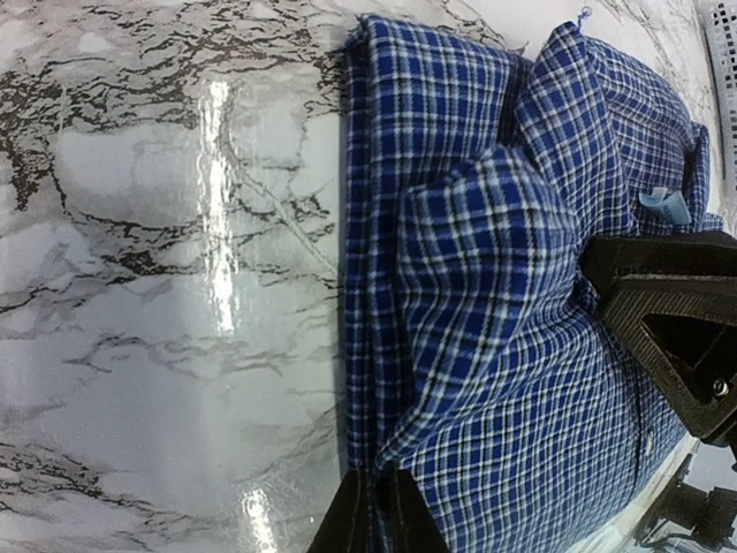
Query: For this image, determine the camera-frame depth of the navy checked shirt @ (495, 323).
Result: 8.6 cm
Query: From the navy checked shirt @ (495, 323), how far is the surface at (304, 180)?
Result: 5.6 cm
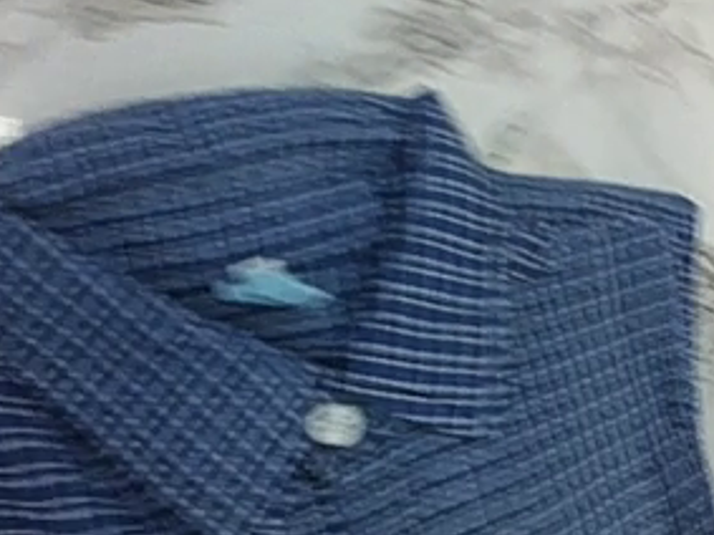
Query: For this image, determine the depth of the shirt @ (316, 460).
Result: 23.3 cm
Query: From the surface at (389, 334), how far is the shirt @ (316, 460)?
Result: 4.1 cm
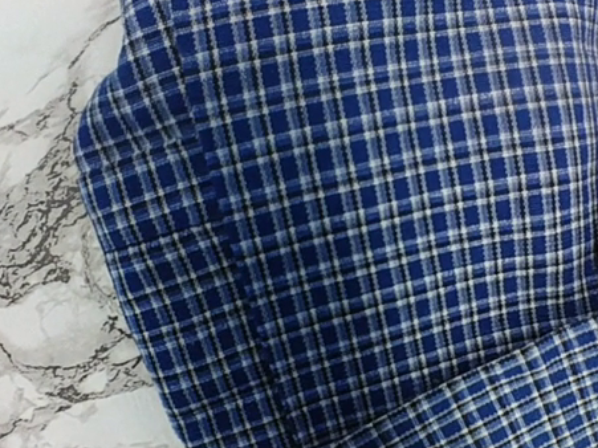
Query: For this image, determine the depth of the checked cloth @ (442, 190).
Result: 9.2 cm
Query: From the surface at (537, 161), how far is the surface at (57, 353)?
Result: 13.1 cm
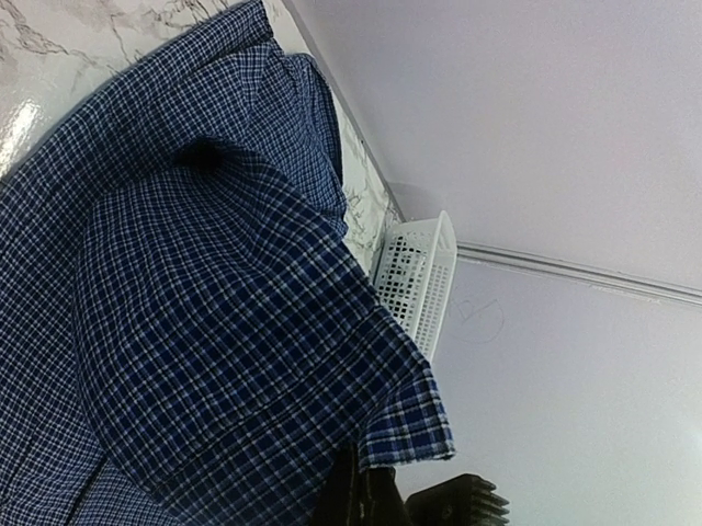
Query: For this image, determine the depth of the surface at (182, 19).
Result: 20.9 cm
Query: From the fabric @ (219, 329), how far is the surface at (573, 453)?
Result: 82.7 cm
